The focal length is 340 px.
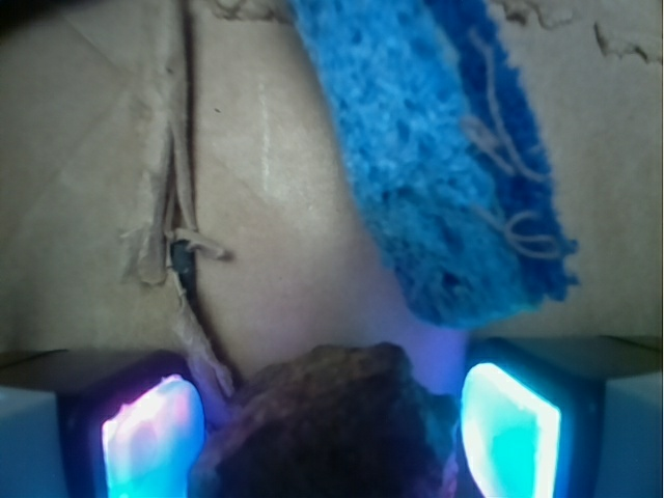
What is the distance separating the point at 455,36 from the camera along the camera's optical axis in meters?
0.04

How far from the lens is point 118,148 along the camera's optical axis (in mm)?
64

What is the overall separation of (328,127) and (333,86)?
0.02m

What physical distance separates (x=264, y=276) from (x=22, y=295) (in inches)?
2.04

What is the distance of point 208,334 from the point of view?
64 mm

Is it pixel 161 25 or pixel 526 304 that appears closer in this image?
pixel 526 304

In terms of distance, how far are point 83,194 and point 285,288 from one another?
4.4 cm

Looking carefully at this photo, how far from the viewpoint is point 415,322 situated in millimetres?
62

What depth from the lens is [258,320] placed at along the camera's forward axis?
6.4 cm

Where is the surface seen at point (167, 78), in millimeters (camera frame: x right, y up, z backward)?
(-27, 32, -61)

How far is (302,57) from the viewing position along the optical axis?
2.41 inches

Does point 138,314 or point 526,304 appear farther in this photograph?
point 138,314

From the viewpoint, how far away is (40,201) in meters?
0.07

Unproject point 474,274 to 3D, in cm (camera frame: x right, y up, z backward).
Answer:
(1.8, -0.2, -3.8)

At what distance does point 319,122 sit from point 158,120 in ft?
0.10

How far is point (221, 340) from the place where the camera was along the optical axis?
6.4cm

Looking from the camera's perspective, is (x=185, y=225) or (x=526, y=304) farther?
(x=185, y=225)

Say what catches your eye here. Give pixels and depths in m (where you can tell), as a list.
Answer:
- rock (332,424)
- blue flat sponge (447,156): 0.037 m
